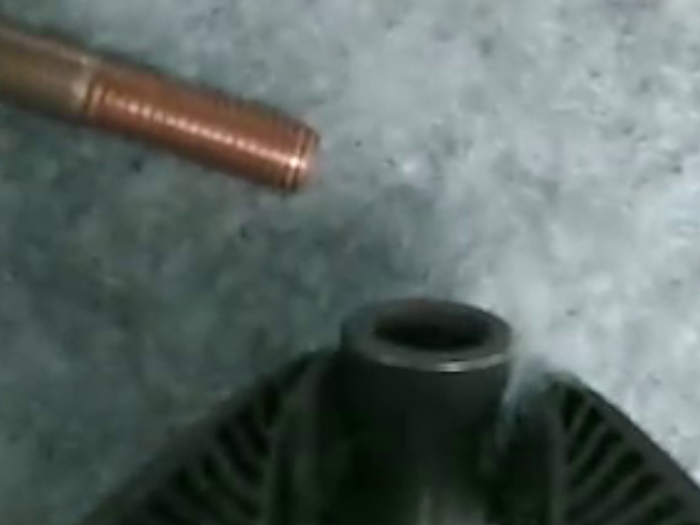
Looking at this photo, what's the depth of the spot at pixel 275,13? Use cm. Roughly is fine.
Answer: Approximately 15 cm
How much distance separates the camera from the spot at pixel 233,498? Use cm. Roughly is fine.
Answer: Approximately 10 cm
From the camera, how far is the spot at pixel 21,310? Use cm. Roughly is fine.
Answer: Approximately 14 cm
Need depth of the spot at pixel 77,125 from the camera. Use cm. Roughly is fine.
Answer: Approximately 14 cm
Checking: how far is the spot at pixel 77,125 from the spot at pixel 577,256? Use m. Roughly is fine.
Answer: Approximately 0.07 m
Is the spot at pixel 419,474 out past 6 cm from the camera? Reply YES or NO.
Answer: YES
